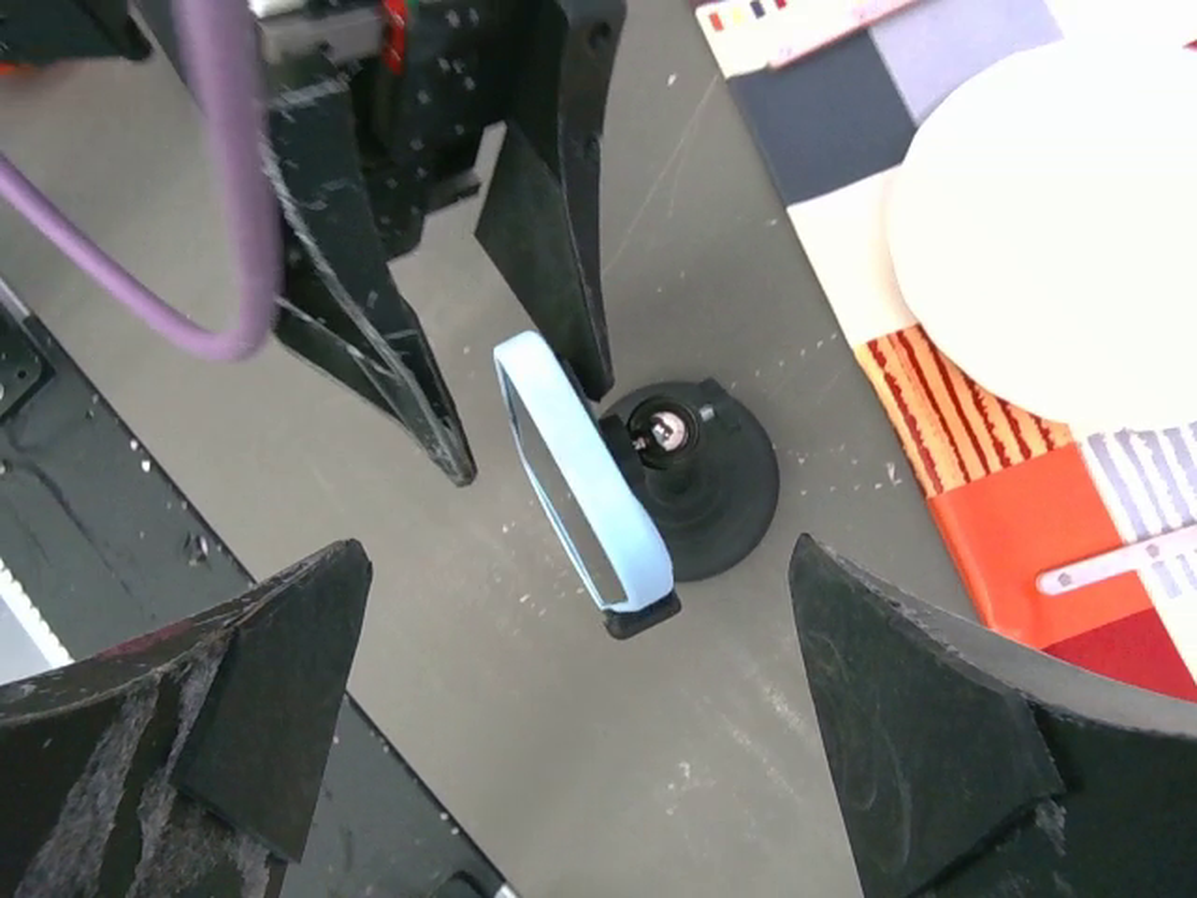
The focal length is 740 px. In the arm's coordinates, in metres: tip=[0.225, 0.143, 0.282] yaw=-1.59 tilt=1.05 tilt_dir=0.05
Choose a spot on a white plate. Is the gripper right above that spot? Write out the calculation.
White plate: pixel (1040, 216)
Spot straight below the gripper: (592, 557)
Error right in the picture ≈ 0.216 m
Error up in the picture ≈ 0.188 m
Picture right, in the arm's axes = (cos(yaw), sin(yaw)) = (cos(-1.59), sin(-1.59)) = (-0.019, -1.000)
Picture up, in the arm's axes = (-sin(yaw), cos(yaw)) = (1.000, -0.019)
Move = error right · picture right + error up · picture up = 0.216 · (-0.019, -1.000) + 0.188 · (1.000, -0.019) = (0.184, -0.220) m
Target = tip + move = (0.225, 0.143) + (0.184, -0.220) = (0.409, -0.077) m
Distance to move = √(0.184² + (-0.220)²) = 0.287 m
Lined up (within 0.02 m)? 0.287 ≥ 0.02, so no
